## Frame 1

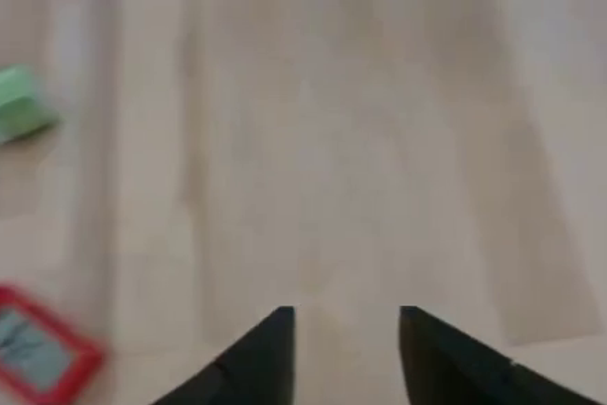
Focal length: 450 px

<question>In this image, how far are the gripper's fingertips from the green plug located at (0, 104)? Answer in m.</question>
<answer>0.225 metres</answer>
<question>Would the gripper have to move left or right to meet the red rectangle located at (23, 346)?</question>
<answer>Left</answer>
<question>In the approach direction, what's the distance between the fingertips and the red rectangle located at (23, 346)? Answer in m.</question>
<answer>0.077 metres</answer>
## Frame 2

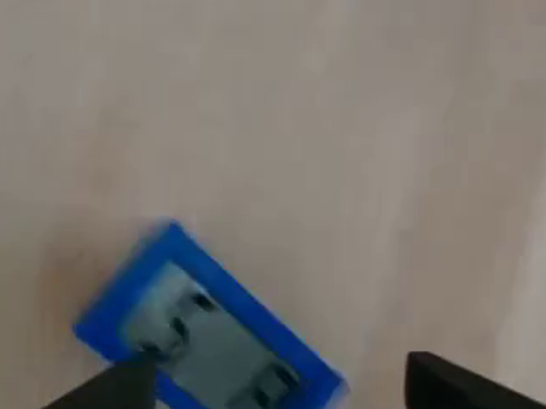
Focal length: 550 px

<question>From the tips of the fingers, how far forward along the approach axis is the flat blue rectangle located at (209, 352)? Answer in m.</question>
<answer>0.024 metres</answer>
